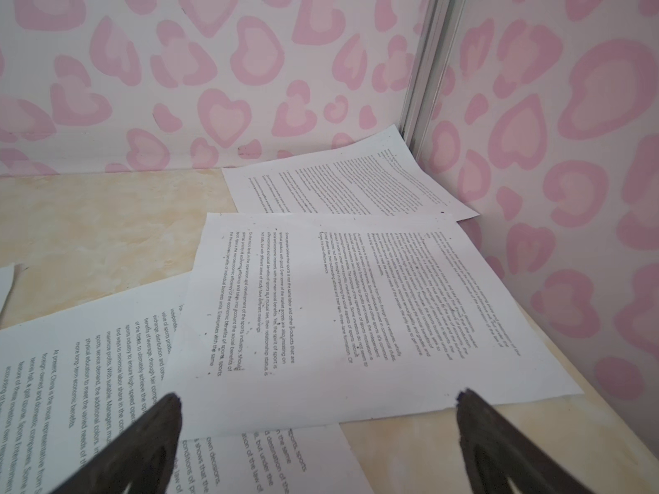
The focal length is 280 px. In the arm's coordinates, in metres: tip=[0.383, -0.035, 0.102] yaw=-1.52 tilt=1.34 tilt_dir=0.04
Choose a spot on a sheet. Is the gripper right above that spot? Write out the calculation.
Sheet: at (348, 316)
Going straight down, the gripper lands at: (306, 484)
Error right in the image ≈ 0.033 m
Error up in the image ≈ 0.107 m
Image right, in the arm's axes = (cos(yaw), sin(yaw)) = (cos(-1.52), sin(-1.52)) = (0.051, -0.999)
Image up, in the arm's axes = (-sin(yaw), cos(yaw)) = (0.999, 0.051)
Move = error right × image right + error up × image up = 0.033 × (0.051, -0.999) + 0.107 × (0.999, 0.051) = (0.109, -0.028) m
Target = tip + move = (0.383, -0.035) + (0.109, -0.028) = (0.492, -0.063) m
Length of the move = √(0.109² + (-0.028)²) = 0.113 m
Lined up (within 0.02 m)? 0.113 ≥ 0.02, so no
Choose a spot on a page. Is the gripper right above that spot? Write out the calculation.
Page: at (368, 177)
Going straight down, the gripper lands at: (306, 484)
Error right in the image ≈ 0.084 m
Error up in the image ≈ 0.342 m
Image right, in the arm's axes = (cos(yaw), sin(yaw)) = (cos(-1.52), sin(-1.52)) = (0.051, -0.999)
Image up, in the arm's axes = (-sin(yaw), cos(yaw)) = (0.999, 0.051)
Move = error right × image right + error up × image up = 0.084 × (0.051, -0.999) + 0.342 × (0.999, 0.051) = (0.346, -0.066) m
Target = tip + move = (0.383, -0.035) + (0.346, -0.066) = (0.729, -0.101) m
Length of the move = √(0.346² + (-0.066)²) = 0.352 m
Lined up (within 0.02 m)? 0.352 ≥ 0.02, so no
